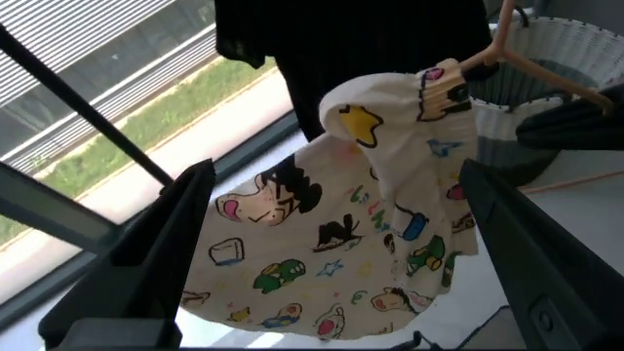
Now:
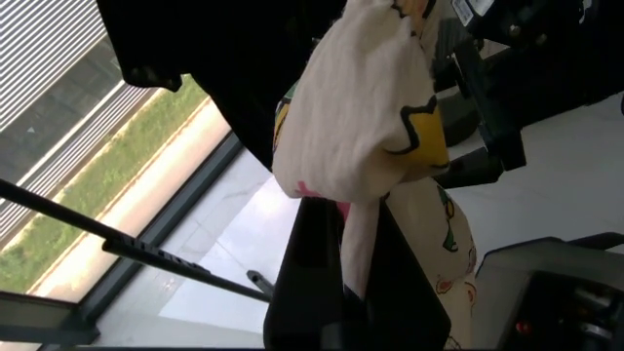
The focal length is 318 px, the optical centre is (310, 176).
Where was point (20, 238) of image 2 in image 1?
[82, 150]
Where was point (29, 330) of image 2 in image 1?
[76, 234]
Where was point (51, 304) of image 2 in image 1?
[96, 218]
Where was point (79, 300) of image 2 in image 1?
[120, 223]
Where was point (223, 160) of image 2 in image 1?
[275, 133]
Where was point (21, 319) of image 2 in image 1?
[73, 223]
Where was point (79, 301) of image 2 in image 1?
[119, 224]
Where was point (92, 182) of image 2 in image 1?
[151, 117]
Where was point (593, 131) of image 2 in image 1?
out of view
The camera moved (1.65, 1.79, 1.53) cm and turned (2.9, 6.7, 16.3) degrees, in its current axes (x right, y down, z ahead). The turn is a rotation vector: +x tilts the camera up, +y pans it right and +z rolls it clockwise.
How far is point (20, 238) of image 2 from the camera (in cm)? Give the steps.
Same point in image 1: (82, 150)
Lens distortion: small
With the camera's turn undone = (82, 150) rotated by (-2.9, -6.7, -16.3) degrees = (24, 241)
Parallax in x = 24 - 20 = 4 px, too small to triangulate
Depth ≈ 210.3 cm
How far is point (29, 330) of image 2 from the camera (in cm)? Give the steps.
Same point in image 1: (76, 234)
Lens distortion: small
With the camera's turn undone = (76, 234) rotated by (-2.9, -6.7, -16.3) degrees = (41, 334)
Parallax in x = 41 - 29 = 12 px
Pixels from centre = 41 - 310 = -269 px
Depth = (focal length × move right - pixels from centre × move ahead) / parallax = (318 × 1.65 - (-269) × 1.53) / 12 = (524.7 - (-411.57)) / 12 = 936.27 / 12 = 78.0 cm
